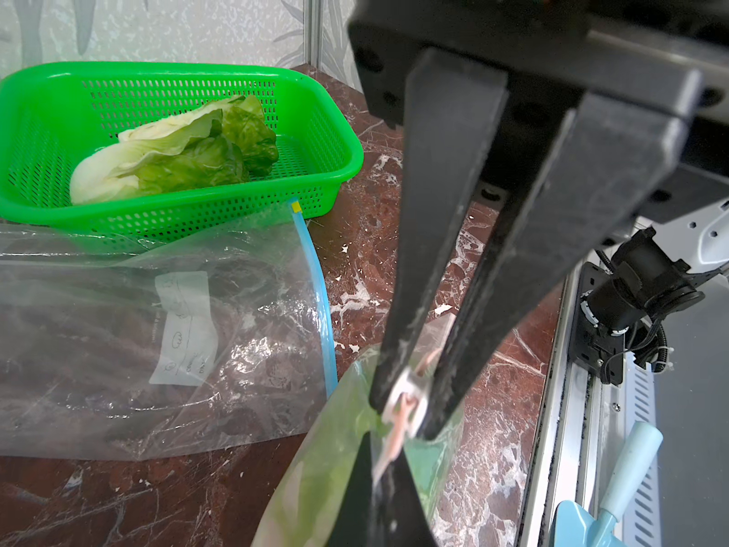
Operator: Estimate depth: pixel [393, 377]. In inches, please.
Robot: 3.0 inches.
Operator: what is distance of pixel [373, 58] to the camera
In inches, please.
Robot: 2.9 inches.
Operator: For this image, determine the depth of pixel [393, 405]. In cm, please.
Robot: 7.7 centimeters.
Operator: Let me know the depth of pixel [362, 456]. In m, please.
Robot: 0.082 meters.
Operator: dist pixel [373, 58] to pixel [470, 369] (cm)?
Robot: 7.4 centimeters.
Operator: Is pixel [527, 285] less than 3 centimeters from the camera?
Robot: No.
